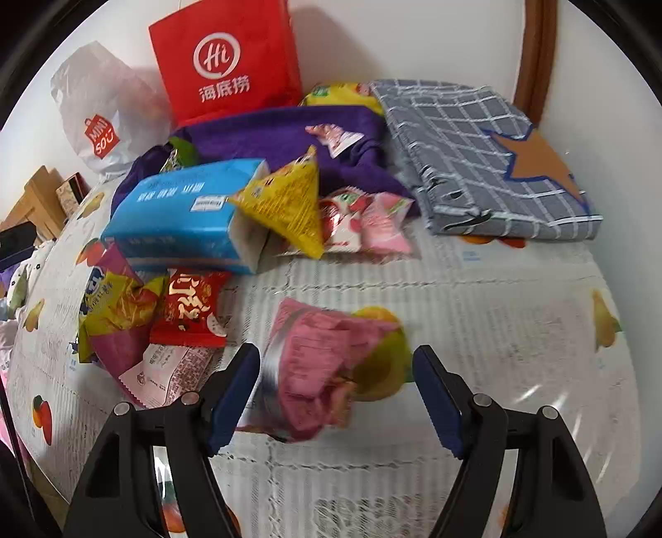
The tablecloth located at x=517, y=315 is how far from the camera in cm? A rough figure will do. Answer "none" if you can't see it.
roughly 16 centimetres
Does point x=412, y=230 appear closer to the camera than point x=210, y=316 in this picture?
no
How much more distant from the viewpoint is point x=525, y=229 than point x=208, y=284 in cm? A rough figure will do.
roughly 3 centimetres
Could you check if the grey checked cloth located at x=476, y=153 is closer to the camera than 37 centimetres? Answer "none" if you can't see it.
yes
